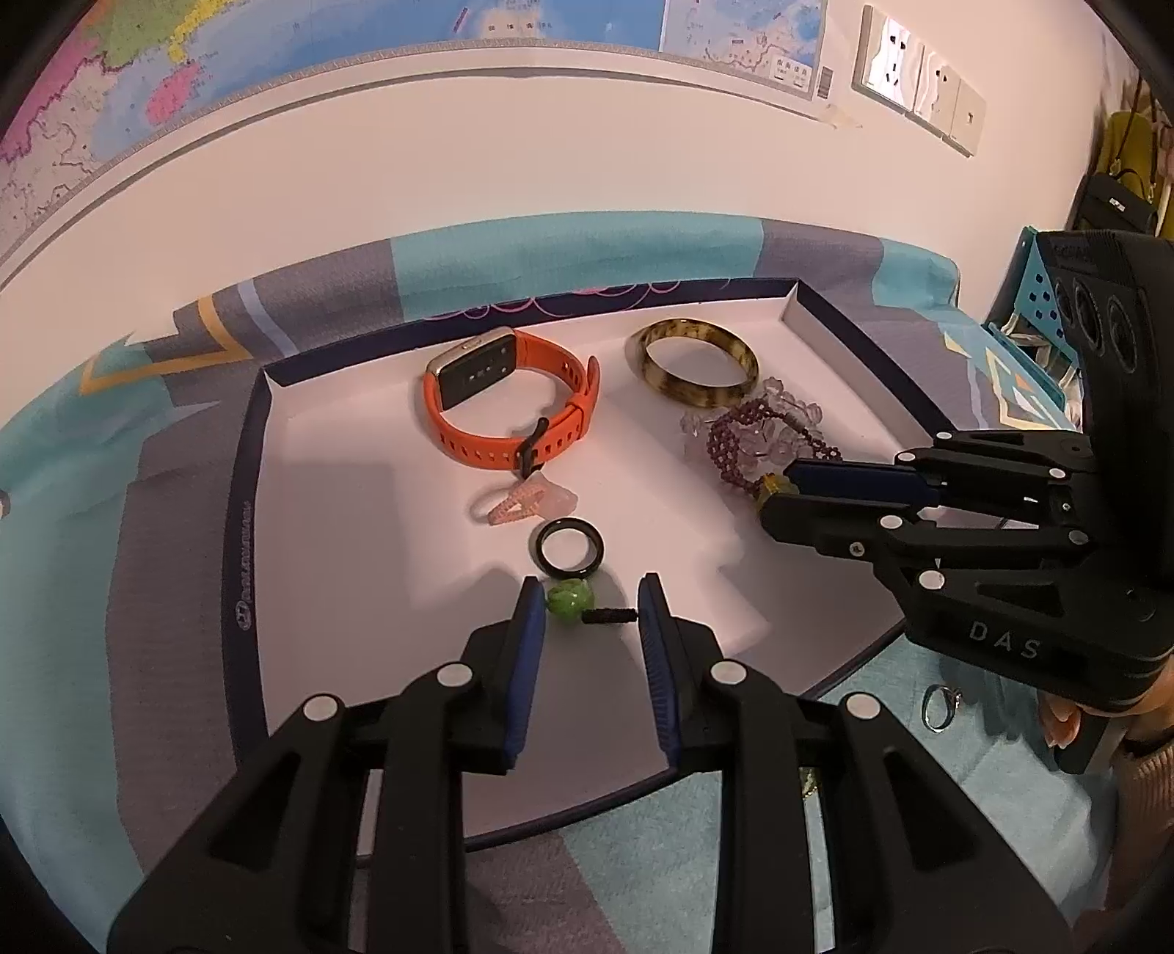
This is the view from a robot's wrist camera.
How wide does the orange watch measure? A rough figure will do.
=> Close to 68 millimetres.
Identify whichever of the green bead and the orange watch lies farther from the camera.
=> I think the orange watch.
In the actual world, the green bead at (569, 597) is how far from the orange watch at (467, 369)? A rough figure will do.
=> Close to 102 millimetres.
